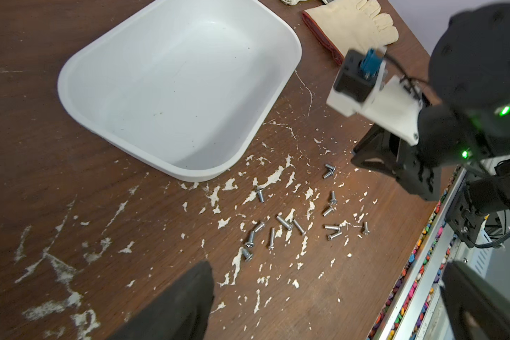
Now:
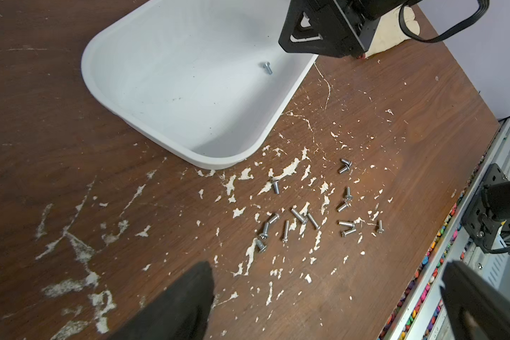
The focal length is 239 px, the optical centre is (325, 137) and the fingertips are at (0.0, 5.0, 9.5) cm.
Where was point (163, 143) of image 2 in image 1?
[144, 158]
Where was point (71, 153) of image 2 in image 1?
[50, 174]
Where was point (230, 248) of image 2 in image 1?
[216, 259]
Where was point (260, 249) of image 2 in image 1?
[246, 258]
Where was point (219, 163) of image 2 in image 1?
[202, 175]
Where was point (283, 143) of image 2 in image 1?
[266, 152]
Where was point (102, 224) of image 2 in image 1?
[84, 243]
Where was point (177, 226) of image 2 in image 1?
[162, 240]
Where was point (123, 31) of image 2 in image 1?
[101, 49]
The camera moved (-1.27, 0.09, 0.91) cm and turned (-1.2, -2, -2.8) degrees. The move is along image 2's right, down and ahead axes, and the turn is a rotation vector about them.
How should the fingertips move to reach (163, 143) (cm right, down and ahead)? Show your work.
Match in image 1: (144, 158)
Lens distortion: small
With the camera's turn undone = (144, 158) rotated by (1.2, 2, 2.8) degrees = (156, 144)
Shift in x = 156 − 163 = -7 px, too small to triangulate
Depth ≈ 19.4 cm
Right of the camera = (x − centre x) × depth / focal length = (163 − 325) × 19.4 / 239 = -13.1 cm
Down from the camera = (y − centre y) × depth / focal length = (143 − 137) × 19.4 / 239 = 0.5 cm
Offset = (right, down, depth) − fingertips = (-13.1, 0.5, 19.4) − (0.0, 5.0, 9.5) = (-13.1, -4.5, 9.9) cm
Between the fingers? no
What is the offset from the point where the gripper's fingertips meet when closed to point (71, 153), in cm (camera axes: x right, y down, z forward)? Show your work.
Match in image 1: (50, 174)
Lens distortion: small
With the camera's turn undone = (50, 174) rotated by (1.2, 2, 2.8) degrees = (68, 155)
Shift in x = 68 − 71 = -3 px, too small to triangulate
Depth ≈ 21.7 cm
Right of the camera = (x − centre x) × depth / focal length = (71 − 325) × 21.7 / 239 = -23.1 cm
Down from the camera = (y − centre y) × depth / focal length = (153 − 137) × 21.7 / 239 = 1.5 cm
Offset = (right, down, depth) − fingertips = (-23.1, 1.5, 21.7) − (0.0, 5.0, 9.5) = (-23.1, -3.5, 12.2) cm
Between the fingers? no
